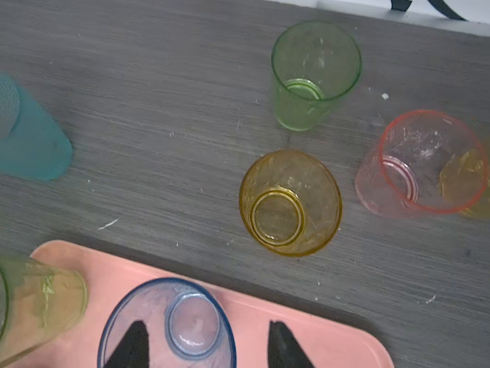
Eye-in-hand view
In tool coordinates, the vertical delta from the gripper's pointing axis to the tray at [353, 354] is twenty centimetres down.
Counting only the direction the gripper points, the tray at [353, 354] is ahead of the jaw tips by twelve centimetres.
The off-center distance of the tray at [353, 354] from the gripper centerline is fourteen centimetres to the right.
